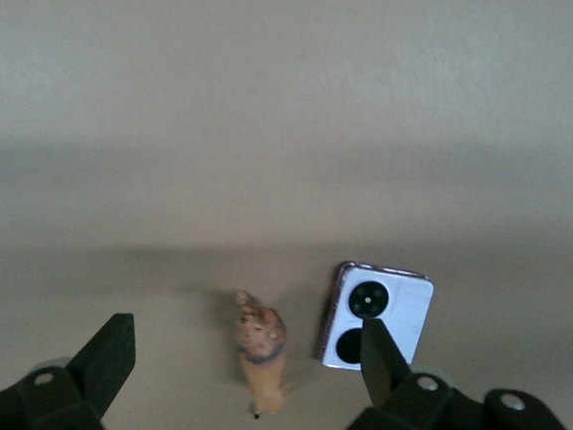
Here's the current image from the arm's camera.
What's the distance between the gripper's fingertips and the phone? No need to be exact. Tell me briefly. My estimate: 17 centimeters.
